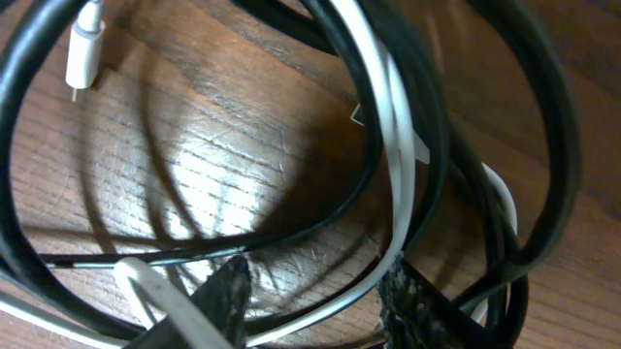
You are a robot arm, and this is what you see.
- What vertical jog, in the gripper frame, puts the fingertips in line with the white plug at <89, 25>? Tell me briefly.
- Move 0.07 m up.
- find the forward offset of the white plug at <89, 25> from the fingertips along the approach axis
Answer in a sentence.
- The along-axis distance from the fingertips to the white plug at <89, 25> works out to 0.02 m.
